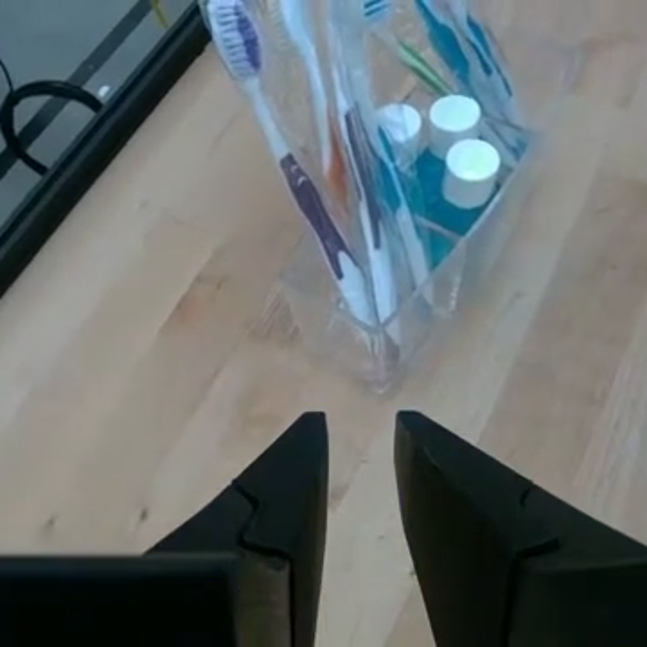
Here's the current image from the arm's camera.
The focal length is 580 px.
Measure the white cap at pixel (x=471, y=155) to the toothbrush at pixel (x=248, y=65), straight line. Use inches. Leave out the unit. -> 3.9
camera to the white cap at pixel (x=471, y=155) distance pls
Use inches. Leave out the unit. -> 9.7
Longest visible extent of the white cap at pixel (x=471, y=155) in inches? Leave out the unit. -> 1.1
